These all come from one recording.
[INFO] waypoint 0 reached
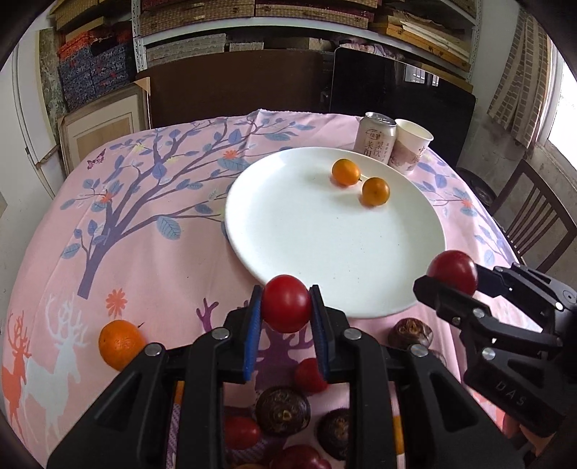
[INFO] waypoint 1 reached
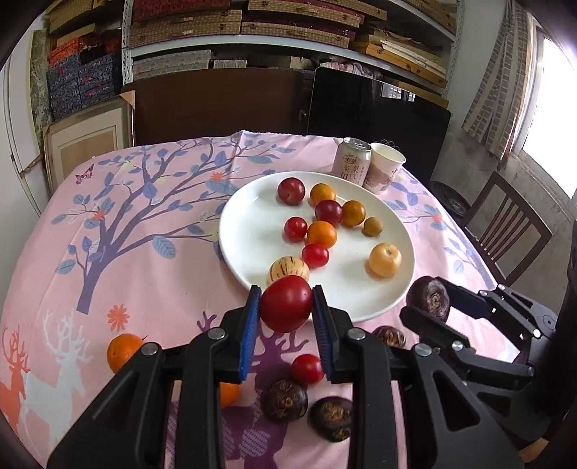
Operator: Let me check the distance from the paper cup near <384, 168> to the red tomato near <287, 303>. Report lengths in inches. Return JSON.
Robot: {"answer_in": 13.4}
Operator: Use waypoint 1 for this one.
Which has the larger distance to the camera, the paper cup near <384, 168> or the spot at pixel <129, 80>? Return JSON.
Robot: {"answer": "spot at pixel <129, 80>"}
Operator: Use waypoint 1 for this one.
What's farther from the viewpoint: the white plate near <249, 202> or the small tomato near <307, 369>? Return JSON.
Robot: {"answer": "white plate"}
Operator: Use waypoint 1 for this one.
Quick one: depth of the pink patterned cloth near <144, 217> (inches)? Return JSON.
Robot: {"answer_in": 11.2}
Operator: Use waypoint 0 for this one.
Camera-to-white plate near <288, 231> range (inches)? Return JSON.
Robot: {"answer_in": 9.5}
